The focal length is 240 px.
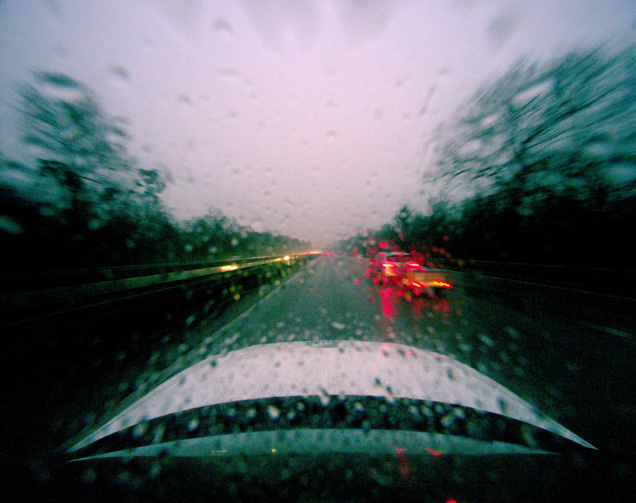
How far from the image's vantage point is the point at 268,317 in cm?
571

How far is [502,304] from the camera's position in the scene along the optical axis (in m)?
6.47

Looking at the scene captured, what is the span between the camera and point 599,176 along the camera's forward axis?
1992 centimetres

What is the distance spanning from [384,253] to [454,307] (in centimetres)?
377

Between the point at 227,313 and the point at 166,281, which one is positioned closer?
the point at 227,313

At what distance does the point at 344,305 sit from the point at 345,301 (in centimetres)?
68

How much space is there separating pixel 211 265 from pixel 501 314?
8662 mm

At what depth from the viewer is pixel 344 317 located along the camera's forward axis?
5.60 m

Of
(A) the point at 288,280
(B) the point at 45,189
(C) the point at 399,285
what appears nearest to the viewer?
(C) the point at 399,285

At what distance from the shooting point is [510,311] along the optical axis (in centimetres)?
594

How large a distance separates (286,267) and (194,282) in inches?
447

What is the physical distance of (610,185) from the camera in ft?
65.6

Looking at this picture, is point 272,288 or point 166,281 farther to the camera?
point 272,288

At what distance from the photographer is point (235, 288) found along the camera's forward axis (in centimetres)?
891

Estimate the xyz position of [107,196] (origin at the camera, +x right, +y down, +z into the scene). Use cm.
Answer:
(-2839, -705, 3146)

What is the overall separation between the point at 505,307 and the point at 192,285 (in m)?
8.44

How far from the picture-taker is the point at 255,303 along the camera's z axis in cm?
724

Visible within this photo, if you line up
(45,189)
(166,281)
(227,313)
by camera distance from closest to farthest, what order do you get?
(227,313) < (166,281) < (45,189)

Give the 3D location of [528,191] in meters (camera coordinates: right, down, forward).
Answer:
(20.71, -5.77, 23.91)

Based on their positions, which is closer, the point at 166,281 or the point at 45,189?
the point at 166,281

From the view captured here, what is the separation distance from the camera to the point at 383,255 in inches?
408

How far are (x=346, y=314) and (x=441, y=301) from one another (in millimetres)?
3176

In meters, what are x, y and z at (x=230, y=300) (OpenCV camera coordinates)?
(-2.88, 1.56, 7.44)
